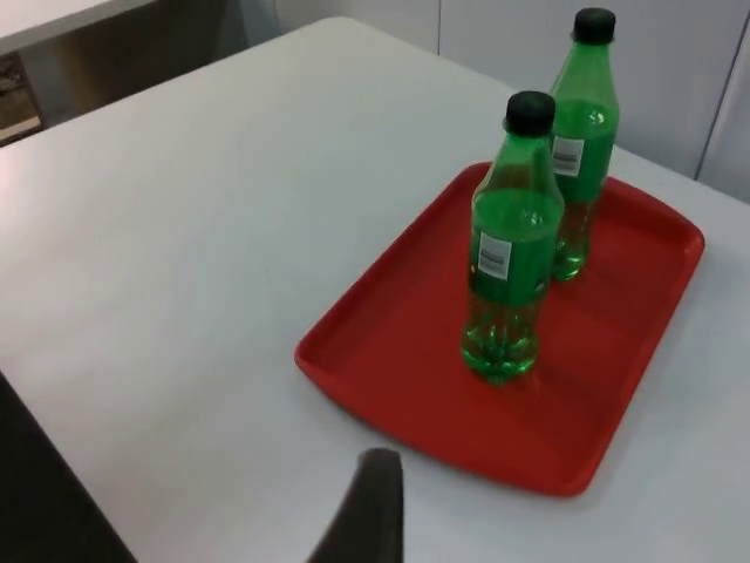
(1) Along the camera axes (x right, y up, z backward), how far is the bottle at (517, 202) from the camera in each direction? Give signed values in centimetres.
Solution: 9.4, 6.6, -47.1
